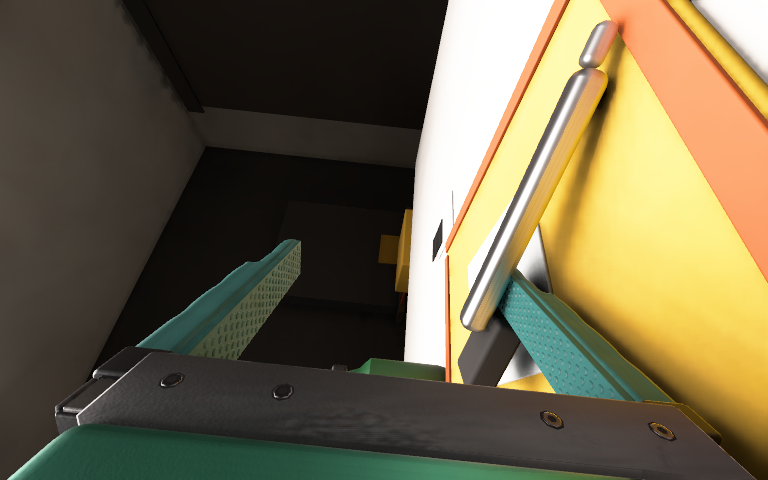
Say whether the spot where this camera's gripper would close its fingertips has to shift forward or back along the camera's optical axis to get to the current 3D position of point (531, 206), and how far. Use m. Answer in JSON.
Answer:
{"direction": "back", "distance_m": 0.047}

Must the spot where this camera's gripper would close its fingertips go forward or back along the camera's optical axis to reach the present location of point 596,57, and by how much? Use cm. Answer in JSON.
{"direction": "back", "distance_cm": 6.4}

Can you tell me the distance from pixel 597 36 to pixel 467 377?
190 millimetres

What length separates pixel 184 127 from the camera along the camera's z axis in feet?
8.121

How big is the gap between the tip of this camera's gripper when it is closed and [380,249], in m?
1.925

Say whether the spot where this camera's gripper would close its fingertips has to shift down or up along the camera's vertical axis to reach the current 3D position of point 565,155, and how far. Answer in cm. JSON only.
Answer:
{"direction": "up", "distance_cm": 6.0}

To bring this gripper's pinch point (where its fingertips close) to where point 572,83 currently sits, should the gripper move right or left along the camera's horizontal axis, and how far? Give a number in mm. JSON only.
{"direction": "right", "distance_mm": 82}

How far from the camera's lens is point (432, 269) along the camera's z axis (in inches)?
25.74

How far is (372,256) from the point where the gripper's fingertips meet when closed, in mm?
1911

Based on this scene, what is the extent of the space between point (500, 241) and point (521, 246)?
0.011 meters

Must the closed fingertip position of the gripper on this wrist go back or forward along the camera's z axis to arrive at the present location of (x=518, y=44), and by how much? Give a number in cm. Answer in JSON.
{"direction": "forward", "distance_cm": 9.2}

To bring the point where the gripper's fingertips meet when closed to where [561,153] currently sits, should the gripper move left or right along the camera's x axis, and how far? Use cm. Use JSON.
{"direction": "right", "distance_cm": 7.9}

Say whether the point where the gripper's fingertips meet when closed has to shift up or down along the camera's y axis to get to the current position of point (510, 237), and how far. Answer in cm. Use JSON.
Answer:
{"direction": "up", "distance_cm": 2.0}

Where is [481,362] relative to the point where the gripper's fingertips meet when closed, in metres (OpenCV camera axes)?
(0.049, 0.054, -0.025)

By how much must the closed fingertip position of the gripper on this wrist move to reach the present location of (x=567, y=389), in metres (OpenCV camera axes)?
(0.061, 0.039, -0.089)

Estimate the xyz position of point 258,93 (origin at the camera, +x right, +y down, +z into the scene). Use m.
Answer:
(-0.881, -1.028, 2.171)

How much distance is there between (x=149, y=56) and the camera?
6.757 feet

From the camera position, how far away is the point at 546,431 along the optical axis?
64 millimetres

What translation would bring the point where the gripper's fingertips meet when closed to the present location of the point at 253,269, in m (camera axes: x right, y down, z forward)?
(-0.072, -0.004, -0.057)

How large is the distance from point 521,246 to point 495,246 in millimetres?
13
